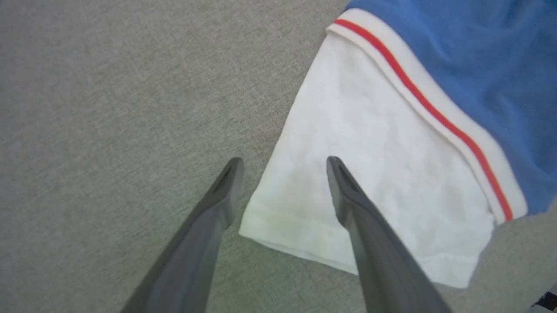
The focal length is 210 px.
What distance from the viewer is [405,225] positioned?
0.388 ft

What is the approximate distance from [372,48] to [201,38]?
0.326ft

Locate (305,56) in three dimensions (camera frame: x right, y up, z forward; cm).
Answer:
(1.6, 5.4, 12.3)

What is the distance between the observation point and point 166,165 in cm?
11.5

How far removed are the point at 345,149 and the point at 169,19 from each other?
0.129m

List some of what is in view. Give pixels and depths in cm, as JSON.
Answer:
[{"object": "white sleeve", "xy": [370, 165], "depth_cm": 11.8}]

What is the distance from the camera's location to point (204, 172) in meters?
0.116

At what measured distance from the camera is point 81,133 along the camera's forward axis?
0.116 meters

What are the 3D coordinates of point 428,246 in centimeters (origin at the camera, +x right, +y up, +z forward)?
(8.9, -5.8, 12.0)

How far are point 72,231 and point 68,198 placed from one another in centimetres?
1.8

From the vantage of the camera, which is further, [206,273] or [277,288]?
[277,288]

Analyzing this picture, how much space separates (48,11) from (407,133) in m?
0.238

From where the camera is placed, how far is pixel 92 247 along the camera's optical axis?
0.111 metres

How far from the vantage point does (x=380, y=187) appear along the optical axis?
118 millimetres

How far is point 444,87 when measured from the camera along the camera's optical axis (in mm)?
121

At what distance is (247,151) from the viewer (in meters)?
0.117
